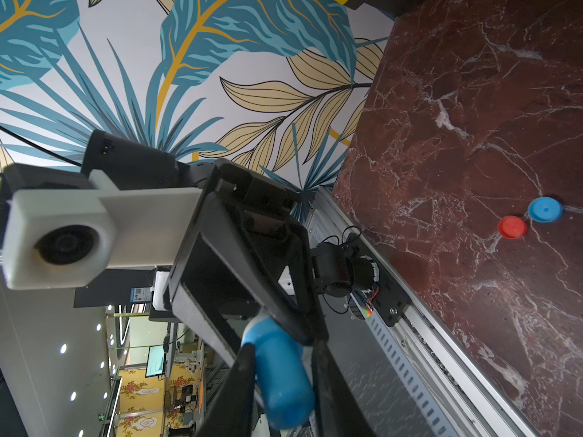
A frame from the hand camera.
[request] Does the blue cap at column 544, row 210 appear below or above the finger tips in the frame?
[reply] Above
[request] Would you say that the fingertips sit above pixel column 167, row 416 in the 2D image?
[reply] Yes
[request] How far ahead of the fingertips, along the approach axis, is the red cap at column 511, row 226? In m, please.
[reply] About 0.206 metres
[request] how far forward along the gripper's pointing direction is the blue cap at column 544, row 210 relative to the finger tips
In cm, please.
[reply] About 19.1 centimetres
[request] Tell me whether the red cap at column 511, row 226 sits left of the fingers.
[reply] No
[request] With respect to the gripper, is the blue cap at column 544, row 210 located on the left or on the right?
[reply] Right
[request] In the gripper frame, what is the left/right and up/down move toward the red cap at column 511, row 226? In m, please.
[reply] Right 0.282 metres, then down 0.060 metres
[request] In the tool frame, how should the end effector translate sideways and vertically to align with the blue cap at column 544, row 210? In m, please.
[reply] Right 0.295 metres, then down 0.032 metres
